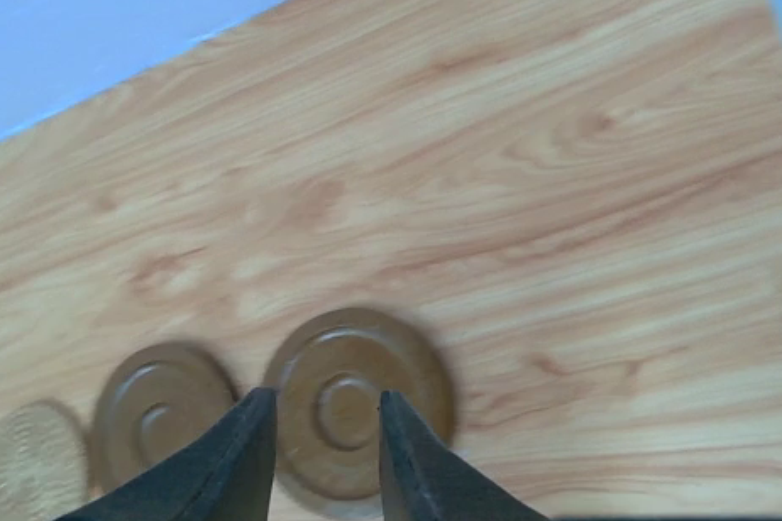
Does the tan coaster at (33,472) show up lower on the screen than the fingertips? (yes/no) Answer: Yes.
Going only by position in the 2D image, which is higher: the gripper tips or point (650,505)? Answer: In the 2D image, the gripper tips appear higher than point (650,505).
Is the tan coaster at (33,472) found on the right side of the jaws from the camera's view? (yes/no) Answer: no
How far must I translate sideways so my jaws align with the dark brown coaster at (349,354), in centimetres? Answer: About 0.4 cm right.
